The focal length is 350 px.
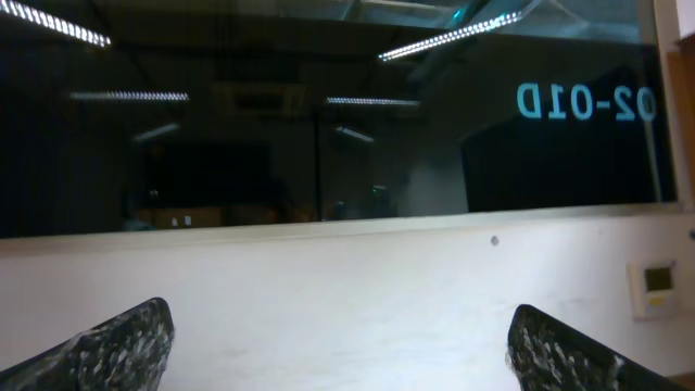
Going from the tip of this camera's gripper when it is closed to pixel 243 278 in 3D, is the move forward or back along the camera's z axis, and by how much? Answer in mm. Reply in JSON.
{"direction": "forward", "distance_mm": 530}

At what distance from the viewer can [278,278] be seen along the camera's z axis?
63.8 centimetres

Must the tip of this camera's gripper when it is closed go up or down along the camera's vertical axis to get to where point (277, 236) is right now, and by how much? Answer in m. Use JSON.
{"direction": "down", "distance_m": 0.040}

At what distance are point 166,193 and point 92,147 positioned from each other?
150 millimetres

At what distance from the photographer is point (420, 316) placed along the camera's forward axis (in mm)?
688

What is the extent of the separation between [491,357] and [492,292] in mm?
130

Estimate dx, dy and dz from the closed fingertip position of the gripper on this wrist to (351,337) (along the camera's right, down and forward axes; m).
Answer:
(0.007, 0.229, 0.560)

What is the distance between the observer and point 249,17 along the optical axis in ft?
2.308

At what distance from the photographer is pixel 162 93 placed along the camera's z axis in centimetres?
65.5

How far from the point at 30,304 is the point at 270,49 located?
1.975 feet

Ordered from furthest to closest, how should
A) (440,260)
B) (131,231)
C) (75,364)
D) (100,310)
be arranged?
(440,260)
(131,231)
(100,310)
(75,364)

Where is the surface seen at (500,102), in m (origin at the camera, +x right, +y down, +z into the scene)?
(0.355, -0.218, 0.820)

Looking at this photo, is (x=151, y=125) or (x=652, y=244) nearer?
(x=151, y=125)

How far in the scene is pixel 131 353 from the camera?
0.076 m

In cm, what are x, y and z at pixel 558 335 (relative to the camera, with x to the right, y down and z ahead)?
(4.6, 3.1, 7.7)

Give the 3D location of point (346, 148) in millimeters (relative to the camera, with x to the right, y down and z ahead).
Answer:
(-2, -98, 725)

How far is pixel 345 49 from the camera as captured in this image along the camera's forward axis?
0.745 m

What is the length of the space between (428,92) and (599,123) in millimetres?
471

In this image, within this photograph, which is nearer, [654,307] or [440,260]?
[440,260]

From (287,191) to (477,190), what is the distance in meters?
0.417

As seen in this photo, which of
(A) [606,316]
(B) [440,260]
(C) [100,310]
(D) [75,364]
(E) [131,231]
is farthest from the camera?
(A) [606,316]

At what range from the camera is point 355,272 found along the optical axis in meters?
0.669

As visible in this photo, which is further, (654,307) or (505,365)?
(654,307)

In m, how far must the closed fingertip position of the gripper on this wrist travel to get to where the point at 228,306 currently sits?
0.583

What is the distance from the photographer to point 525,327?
0.090 meters

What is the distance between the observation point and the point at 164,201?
0.635 m

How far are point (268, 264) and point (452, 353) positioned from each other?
0.401 meters
